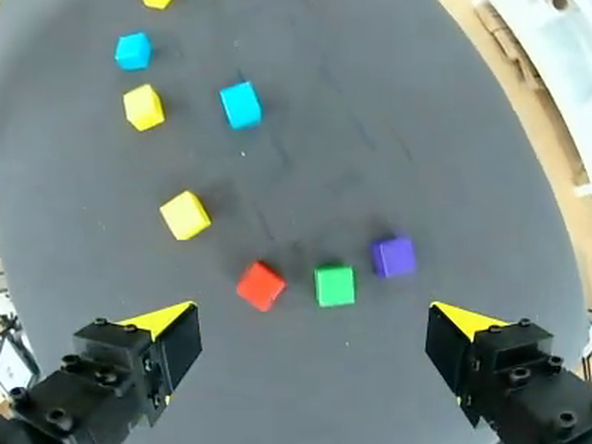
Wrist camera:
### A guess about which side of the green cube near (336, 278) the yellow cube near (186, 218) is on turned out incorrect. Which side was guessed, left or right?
Right

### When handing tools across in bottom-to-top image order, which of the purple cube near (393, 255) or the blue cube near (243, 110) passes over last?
The blue cube

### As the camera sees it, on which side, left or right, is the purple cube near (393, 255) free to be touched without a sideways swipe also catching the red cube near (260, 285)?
Right

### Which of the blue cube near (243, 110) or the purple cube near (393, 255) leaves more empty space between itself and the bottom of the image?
The blue cube

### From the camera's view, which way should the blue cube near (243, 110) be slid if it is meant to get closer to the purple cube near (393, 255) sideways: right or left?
Right

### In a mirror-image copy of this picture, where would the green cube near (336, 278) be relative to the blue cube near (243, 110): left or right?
Left

